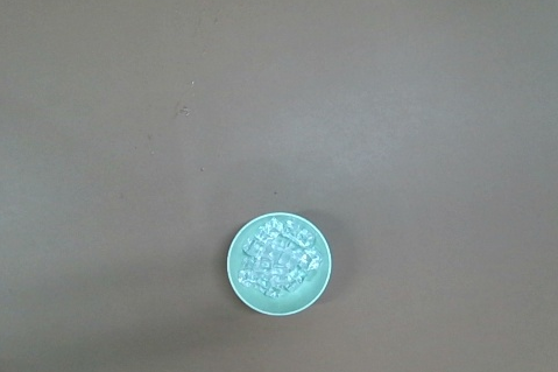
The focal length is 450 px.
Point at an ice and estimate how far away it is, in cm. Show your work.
Pixel: (279, 264)
Edge pixels: (263, 293), (298, 223)
Size in the image = √((298 − 263)² + (293 − 223)²) = 78 px
Actual size ≈ 10.6 cm
Distance = focal length × actual size / size in the image = 450 × 10.6 / 78 = 61.2 cm
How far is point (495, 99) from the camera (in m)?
0.641
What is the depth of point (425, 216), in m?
0.645
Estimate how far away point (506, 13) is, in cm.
63.3
